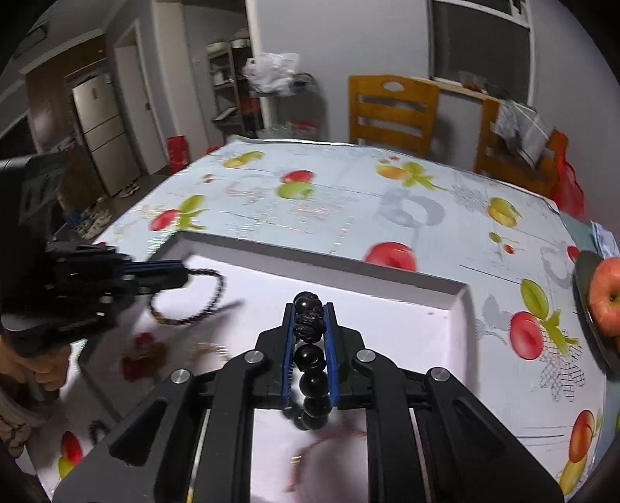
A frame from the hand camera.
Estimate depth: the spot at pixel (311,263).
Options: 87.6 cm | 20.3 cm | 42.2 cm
20.3 cm
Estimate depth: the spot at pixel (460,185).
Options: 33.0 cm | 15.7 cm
33.0 cm
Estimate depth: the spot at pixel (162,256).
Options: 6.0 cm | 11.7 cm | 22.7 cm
22.7 cm
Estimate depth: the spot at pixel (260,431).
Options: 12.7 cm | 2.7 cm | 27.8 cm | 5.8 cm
12.7 cm
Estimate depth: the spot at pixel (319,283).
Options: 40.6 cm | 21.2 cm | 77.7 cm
21.2 cm
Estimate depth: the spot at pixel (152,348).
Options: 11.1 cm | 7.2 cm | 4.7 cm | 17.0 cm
17.0 cm
